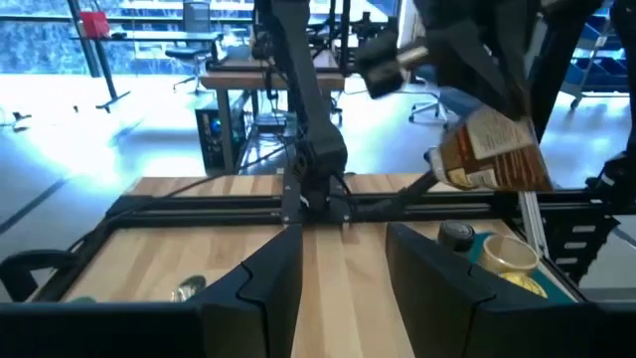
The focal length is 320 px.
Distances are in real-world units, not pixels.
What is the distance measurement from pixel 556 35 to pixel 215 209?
0.62 m

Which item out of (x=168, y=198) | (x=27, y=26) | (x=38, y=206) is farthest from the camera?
(x=27, y=26)

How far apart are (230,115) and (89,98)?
3079 mm

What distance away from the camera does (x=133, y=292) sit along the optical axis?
0.45 m

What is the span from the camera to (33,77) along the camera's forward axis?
4.24m

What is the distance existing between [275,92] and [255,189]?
1117 millimetres

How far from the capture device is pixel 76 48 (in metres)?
4.03

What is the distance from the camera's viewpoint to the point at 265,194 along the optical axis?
67.2 cm

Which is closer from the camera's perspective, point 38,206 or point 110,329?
point 110,329

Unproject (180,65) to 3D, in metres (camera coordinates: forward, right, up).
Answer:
(4.188, -1.829, 1.531)

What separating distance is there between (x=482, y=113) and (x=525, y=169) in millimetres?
49

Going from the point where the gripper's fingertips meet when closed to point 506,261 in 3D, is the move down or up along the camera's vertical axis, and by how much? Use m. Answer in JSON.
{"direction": "down", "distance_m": 0.071}

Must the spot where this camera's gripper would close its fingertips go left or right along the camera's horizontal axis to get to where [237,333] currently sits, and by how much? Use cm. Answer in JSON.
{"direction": "left", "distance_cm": 2.1}

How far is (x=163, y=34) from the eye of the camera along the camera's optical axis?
387.1 centimetres

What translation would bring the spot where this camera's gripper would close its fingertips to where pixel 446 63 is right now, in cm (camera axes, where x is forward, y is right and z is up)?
(12.8, 8.4, 10.7)

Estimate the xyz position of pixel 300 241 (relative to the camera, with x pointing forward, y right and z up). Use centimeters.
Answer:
(9.8, -0.6, -1.8)

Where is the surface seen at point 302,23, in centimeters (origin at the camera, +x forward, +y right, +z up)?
(51.7, -2.8, 25.6)

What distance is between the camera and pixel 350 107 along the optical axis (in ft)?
12.67

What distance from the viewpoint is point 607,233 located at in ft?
2.08

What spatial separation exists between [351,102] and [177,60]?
2.32 meters

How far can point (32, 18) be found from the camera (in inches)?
151.29

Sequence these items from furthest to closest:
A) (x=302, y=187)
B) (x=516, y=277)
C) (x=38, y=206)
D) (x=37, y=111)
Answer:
1. (x=37, y=111)
2. (x=38, y=206)
3. (x=302, y=187)
4. (x=516, y=277)

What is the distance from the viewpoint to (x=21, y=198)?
7.033 feet

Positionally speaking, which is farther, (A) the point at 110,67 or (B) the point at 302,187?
(A) the point at 110,67

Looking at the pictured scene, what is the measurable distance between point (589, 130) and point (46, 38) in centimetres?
633.1

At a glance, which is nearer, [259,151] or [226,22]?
[259,151]

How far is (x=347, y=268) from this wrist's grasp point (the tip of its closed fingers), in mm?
407
